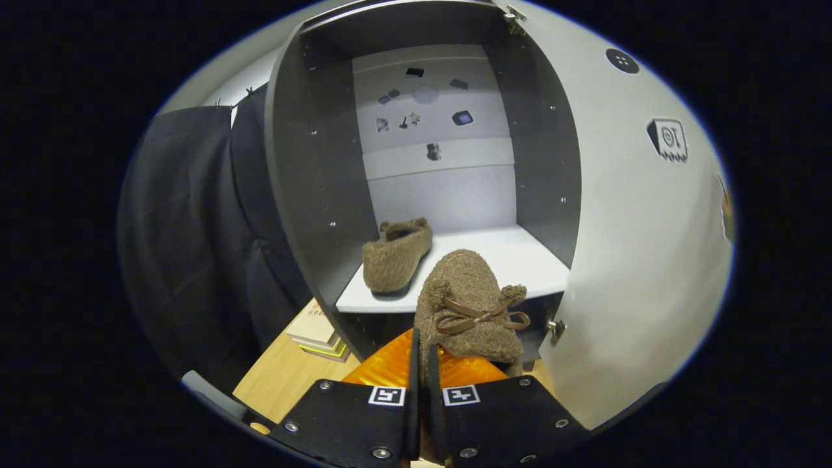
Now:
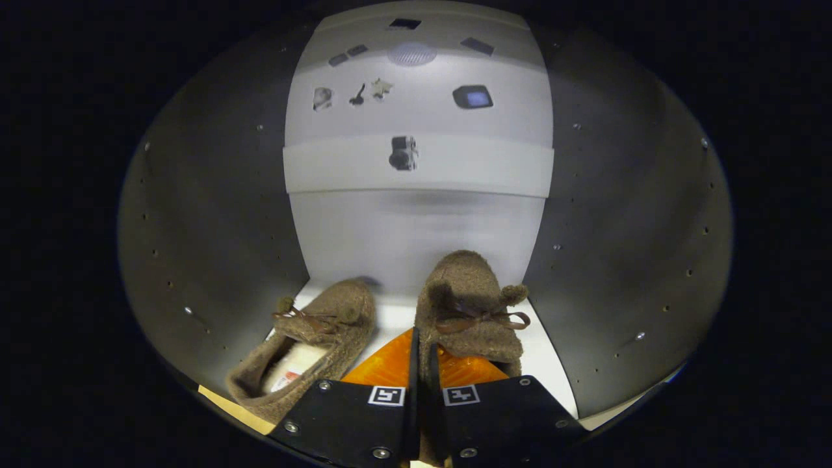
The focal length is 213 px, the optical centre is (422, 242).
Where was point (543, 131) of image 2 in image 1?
[503, 129]
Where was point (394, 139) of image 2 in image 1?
[427, 145]
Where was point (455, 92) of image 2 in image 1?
[453, 117]
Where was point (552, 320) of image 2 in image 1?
[537, 228]
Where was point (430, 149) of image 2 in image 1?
[447, 148]
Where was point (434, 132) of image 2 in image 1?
[447, 139]
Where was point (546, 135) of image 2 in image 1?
[505, 130]
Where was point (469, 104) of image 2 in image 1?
[461, 122]
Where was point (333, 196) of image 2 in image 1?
[398, 178]
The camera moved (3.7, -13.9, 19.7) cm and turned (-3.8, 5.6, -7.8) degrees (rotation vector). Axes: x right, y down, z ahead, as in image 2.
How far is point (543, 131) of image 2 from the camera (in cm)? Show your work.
Match in image 1: (503, 129)
Lens distortion: too large to triangulate
Depth by eye ≈ 19.6 cm
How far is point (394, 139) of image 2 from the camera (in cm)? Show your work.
Match in image 1: (427, 145)
Lens distortion: too large to triangulate
Depth by eye ≈ 21.5 cm
